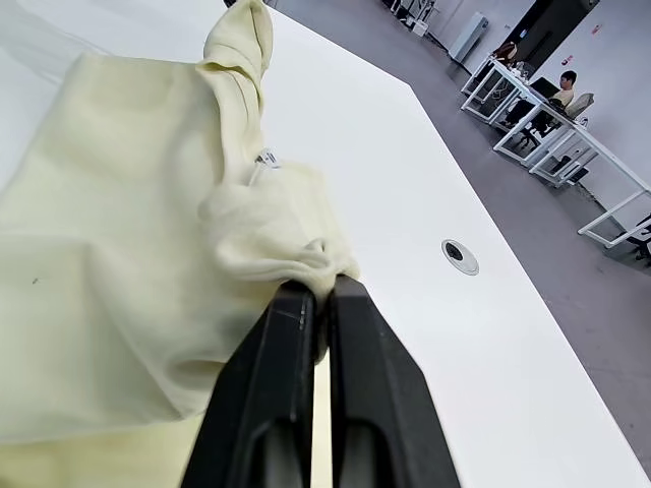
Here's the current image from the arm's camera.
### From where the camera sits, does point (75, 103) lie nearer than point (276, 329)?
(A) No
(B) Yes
A

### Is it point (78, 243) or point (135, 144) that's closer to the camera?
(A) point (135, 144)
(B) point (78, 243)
B

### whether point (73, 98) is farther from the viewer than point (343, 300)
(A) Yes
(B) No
A

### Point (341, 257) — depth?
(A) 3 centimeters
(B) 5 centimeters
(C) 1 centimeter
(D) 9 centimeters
D

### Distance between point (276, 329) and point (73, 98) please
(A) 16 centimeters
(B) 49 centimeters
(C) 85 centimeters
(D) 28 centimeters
D

